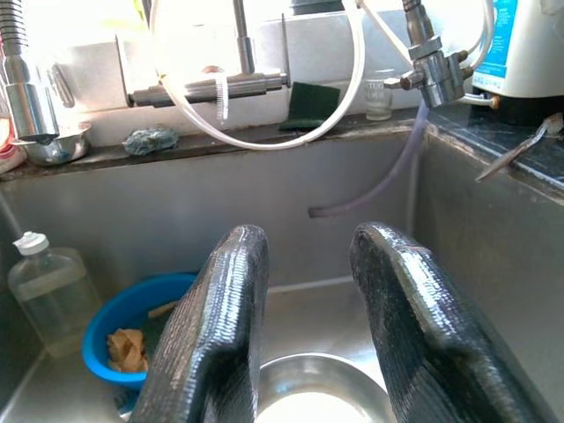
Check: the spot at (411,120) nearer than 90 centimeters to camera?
Yes.
